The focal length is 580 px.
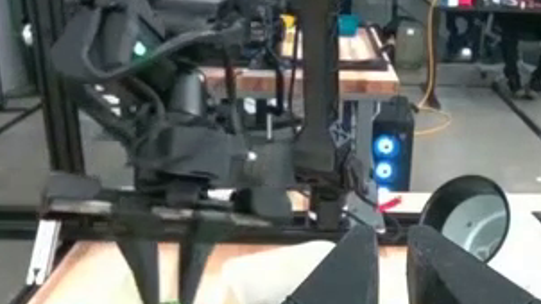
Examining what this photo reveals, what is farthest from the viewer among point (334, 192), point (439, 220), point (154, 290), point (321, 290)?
point (334, 192)

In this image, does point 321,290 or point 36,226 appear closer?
point 321,290

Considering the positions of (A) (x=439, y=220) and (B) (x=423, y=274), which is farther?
(A) (x=439, y=220)

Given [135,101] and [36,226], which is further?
[36,226]

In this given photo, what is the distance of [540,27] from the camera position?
3.666 metres

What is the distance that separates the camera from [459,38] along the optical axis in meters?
4.025

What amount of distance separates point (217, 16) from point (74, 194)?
0.182 meters

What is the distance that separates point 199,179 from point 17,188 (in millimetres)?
2645

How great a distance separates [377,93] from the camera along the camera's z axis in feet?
5.569

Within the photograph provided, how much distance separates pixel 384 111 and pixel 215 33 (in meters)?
2.062

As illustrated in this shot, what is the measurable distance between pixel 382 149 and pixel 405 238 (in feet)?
5.324

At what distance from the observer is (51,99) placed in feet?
2.565

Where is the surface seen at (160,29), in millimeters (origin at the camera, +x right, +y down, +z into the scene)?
(-82, -93, 459)

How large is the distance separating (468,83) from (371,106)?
2735mm

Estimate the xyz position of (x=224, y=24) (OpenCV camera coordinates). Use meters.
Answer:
(-0.036, -0.105, 0.491)

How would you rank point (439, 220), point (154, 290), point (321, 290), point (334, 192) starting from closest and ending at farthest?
1. point (321, 290)
2. point (154, 290)
3. point (439, 220)
4. point (334, 192)

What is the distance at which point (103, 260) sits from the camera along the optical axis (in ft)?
2.676

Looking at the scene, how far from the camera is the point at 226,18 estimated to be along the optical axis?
49.5 centimetres

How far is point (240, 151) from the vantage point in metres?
0.438

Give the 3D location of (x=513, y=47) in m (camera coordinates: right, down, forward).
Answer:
(1.606, -0.696, 3.701)

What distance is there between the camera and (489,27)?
3856 mm

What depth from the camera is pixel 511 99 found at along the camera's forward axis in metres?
4.071

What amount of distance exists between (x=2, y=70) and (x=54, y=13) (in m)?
3.365
